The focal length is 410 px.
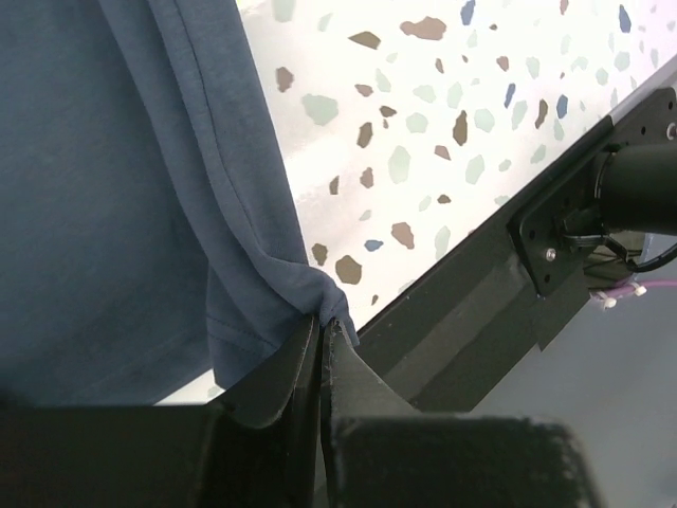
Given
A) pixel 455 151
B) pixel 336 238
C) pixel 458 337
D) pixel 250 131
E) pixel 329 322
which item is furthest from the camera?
pixel 458 337

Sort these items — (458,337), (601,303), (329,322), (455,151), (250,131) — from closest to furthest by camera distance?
(329,322) < (250,131) < (455,151) < (458,337) < (601,303)

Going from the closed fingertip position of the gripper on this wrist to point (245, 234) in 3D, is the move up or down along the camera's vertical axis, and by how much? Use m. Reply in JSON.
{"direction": "up", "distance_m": 0.033}

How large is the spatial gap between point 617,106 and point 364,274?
251mm

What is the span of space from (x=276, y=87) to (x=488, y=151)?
5.66 inches

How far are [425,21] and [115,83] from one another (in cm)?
16.2

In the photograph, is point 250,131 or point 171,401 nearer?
point 250,131

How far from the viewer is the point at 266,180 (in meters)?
0.165

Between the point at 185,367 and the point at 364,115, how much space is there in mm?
156

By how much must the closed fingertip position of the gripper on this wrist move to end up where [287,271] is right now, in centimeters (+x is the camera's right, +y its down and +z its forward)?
(-1.3, -1.9, 0.3)

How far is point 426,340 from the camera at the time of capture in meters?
0.267

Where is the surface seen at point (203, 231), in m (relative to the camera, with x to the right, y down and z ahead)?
(-0.058, -0.011, 0.167)

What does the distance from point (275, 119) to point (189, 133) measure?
49mm

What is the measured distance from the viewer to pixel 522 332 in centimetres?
30.8

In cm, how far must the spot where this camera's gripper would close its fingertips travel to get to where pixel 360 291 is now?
9.2

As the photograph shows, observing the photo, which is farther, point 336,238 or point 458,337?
point 458,337

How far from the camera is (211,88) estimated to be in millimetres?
155

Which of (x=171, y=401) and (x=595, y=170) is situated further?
(x=595, y=170)

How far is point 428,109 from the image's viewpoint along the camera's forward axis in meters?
0.238

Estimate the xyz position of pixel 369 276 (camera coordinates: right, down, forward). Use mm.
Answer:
(14, 11, 240)

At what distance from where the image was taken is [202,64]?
15.3cm

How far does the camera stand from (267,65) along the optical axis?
0.191 meters

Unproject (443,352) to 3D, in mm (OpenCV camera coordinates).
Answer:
(66, 64, 275)

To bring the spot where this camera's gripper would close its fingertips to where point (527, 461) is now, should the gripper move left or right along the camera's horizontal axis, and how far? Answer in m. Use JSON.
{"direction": "right", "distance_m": 0.022}

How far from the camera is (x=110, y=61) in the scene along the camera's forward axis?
158mm

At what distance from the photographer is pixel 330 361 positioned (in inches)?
3.92

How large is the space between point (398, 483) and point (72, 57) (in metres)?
0.187
